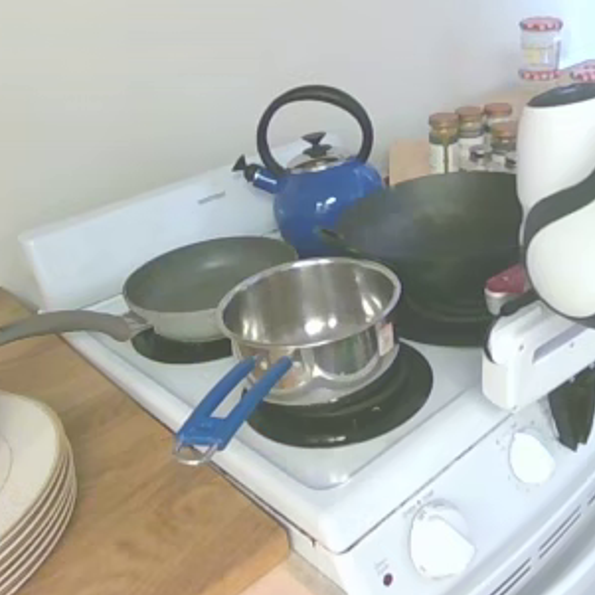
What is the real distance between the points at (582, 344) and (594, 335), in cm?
1.6
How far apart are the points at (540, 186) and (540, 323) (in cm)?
11.5
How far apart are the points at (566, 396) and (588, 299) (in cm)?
23.9
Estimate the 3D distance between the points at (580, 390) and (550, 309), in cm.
11.1
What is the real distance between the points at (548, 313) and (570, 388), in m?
0.099
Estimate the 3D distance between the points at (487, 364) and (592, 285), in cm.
18.6
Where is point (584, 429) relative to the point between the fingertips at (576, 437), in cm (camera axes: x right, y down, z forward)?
0.5, -1.1, -1.1
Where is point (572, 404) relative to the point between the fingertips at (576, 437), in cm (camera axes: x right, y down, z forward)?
-1.3, -4.2, -3.8
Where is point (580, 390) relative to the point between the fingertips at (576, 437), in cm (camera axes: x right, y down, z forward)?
-0.6, -5.5, -3.6
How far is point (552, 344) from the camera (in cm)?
65.9
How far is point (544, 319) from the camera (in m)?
0.640
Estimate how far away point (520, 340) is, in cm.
62.8
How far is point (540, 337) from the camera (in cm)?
64.2
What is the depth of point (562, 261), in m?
0.500
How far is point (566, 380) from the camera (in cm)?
69.3
